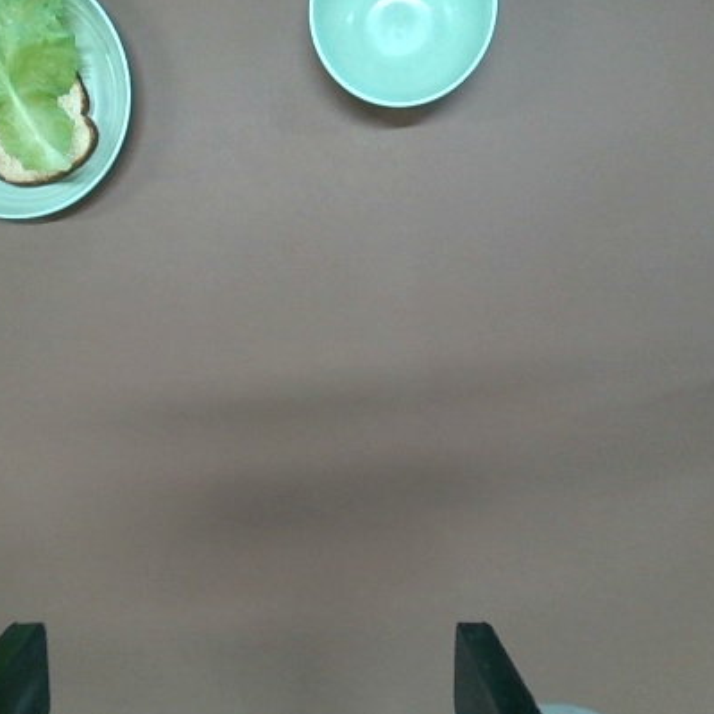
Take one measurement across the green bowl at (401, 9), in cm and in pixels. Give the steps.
Real size ~ 13.3 cm
Opposite edges: (310, 23), (494, 23)
Size in the image = 494 - 310 = 184 px
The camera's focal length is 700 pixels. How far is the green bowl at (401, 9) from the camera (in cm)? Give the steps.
Depth = focal length * real size / size in the image = 700 * 13.3 / 184 = 50.6 cm
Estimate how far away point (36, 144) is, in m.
0.526
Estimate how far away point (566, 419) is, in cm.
60.3
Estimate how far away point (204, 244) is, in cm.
58.6
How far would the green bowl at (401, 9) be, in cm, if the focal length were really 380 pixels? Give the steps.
Depth = focal length * real size / size in the image = 380 * 13.3 / 184 = 27.5 cm
